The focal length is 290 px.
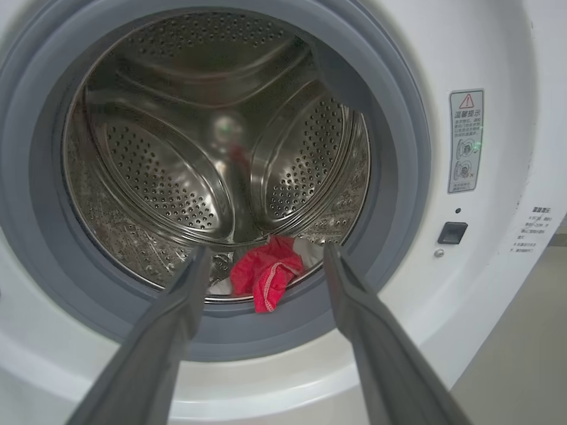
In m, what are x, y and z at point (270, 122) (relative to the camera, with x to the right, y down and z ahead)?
(-0.024, -0.169, 0.555)

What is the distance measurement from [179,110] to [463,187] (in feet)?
1.54

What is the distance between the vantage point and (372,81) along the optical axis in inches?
8.02

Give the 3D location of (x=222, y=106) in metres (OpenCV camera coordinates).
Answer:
(-0.109, -0.192, 0.531)

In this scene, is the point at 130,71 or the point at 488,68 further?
the point at 130,71

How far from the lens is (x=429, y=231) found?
27.3cm

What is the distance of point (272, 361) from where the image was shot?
1.053 ft

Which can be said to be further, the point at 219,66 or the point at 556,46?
the point at 219,66

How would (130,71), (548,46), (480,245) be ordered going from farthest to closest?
1. (130,71)
2. (480,245)
3. (548,46)

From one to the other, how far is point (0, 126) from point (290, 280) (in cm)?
30.6

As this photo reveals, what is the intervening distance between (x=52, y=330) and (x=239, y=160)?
1.378 ft

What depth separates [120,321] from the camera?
261 mm

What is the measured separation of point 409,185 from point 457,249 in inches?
3.86

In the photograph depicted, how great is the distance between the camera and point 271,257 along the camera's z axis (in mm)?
406

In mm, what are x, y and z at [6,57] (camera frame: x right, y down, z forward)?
(-165, -94, 161)

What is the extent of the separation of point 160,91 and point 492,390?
38.09 inches

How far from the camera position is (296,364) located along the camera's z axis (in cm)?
32.8

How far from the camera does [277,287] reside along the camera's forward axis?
342 mm

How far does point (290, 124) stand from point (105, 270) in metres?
0.41

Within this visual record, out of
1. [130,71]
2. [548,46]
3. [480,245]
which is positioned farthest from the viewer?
[130,71]

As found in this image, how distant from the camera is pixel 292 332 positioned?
0.30 metres

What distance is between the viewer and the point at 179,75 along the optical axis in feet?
1.62

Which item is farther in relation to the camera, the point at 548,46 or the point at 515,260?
the point at 515,260
